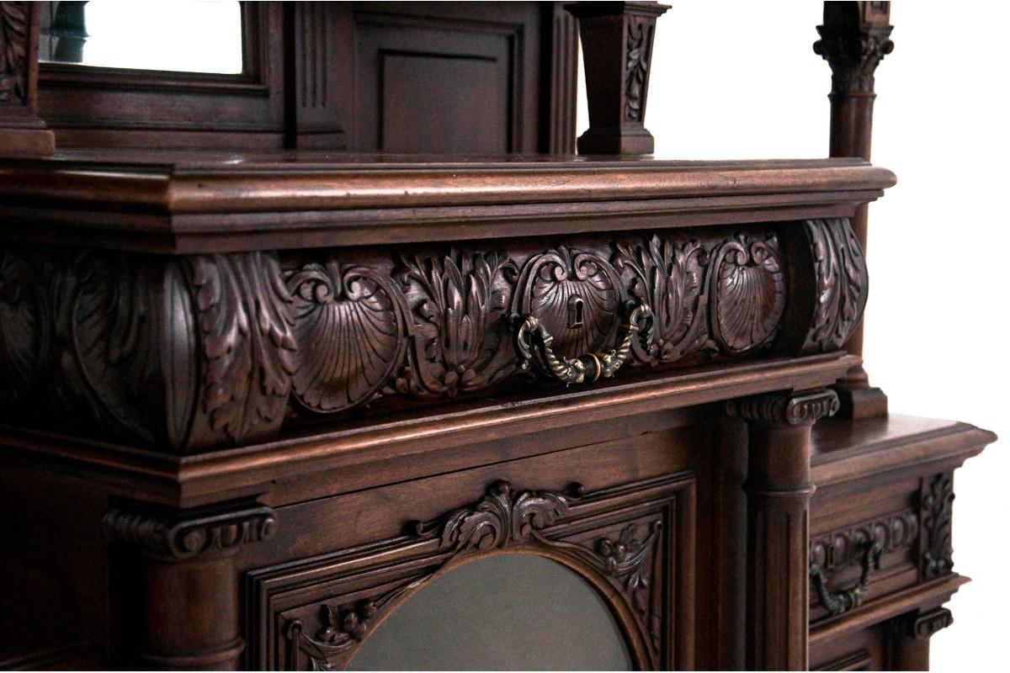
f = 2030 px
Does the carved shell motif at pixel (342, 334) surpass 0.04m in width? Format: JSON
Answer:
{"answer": true}
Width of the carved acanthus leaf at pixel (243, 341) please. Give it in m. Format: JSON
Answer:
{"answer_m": 0.05}
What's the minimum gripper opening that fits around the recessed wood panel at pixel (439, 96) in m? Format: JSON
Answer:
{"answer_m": 0.12}
